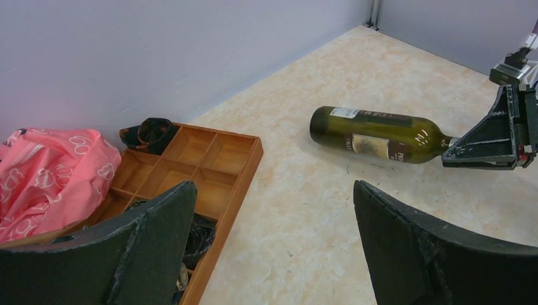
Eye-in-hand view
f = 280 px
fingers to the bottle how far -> 32.8 centimetres.
